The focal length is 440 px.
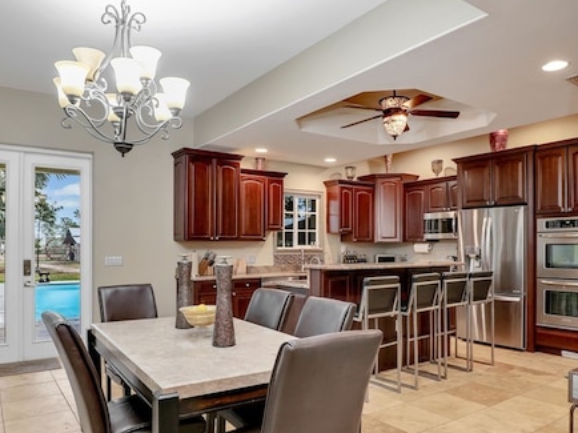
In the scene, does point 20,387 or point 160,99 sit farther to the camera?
point 20,387

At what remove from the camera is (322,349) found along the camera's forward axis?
143 cm

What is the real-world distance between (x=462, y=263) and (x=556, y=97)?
94.8 inches

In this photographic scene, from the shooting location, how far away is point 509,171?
5427 millimetres

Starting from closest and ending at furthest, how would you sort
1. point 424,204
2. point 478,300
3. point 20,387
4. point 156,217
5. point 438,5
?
point 438,5, point 20,387, point 478,300, point 156,217, point 424,204

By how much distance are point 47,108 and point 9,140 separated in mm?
524

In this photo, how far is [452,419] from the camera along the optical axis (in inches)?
125

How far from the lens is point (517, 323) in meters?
5.24

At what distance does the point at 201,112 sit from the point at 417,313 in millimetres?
3471

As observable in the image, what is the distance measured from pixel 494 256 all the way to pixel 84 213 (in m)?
4.97

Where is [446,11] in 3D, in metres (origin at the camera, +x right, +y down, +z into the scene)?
(0.93, -1.20, 2.66)

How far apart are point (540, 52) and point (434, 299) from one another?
89.2 inches

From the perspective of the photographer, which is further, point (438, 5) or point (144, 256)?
point (144, 256)

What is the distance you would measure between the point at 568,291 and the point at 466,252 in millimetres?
1208

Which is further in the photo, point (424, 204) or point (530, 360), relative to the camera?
point (424, 204)

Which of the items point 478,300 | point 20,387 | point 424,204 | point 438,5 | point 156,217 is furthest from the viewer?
point 424,204

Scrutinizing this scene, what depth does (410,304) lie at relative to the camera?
401 cm

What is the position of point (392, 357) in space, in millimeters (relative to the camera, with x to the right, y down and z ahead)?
(1062, 1460, 4486)

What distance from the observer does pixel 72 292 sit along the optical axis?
502cm

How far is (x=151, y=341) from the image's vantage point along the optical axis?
2316 millimetres

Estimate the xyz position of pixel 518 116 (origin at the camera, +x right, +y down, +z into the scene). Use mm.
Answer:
(2203, -951, 4300)

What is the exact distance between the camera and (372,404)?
11.4 feet

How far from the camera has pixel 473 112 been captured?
480 centimetres
